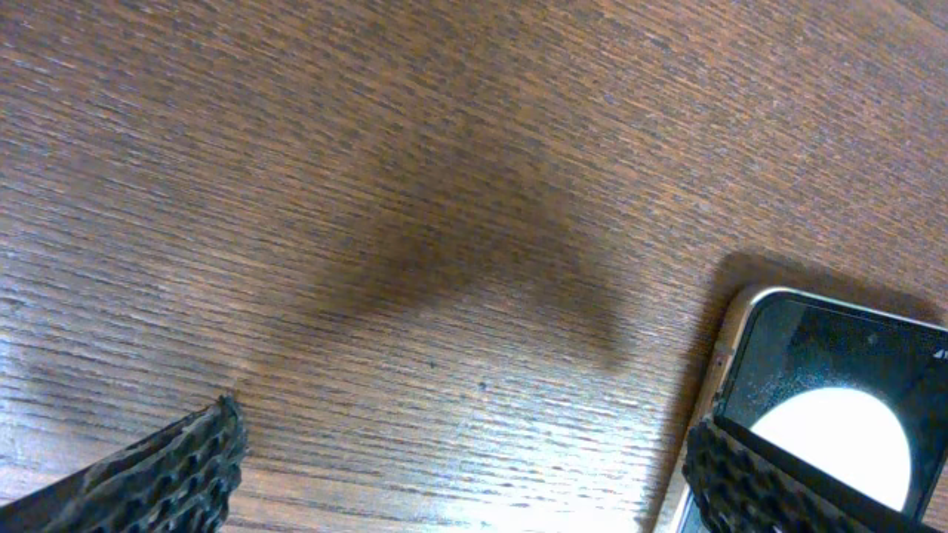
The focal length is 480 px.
Where does the phone sit laterally compared with the fingertips? Round it. Reply in plain English.
Answer:
Around 9 cm right.
Still short of the phone after the jaws advance 6 cm straight ahead? Reply YES or NO.
Answer:
NO
